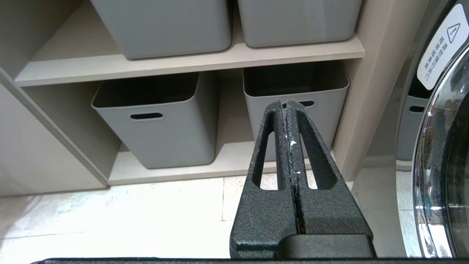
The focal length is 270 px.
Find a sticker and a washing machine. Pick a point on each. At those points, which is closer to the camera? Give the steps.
Sticker: pixel (451, 35), depth ≈ 29.1 cm
Washing machine: pixel (460, 134), depth ≈ 32.7 cm
Comparison: 29.1 < 32.7
Answer: sticker
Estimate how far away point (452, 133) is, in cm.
33.2
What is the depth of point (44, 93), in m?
0.596
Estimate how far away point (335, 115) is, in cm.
69.1
